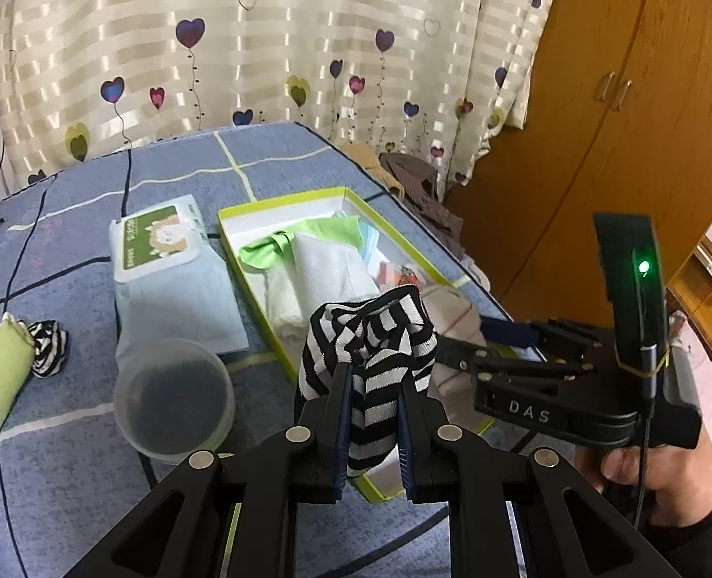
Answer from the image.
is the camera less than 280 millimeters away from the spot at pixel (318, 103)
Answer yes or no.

no

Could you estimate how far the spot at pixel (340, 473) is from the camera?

about 69 millimeters

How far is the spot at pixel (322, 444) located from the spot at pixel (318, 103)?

about 706 millimeters

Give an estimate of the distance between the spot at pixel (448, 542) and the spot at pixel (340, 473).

about 154 millimeters

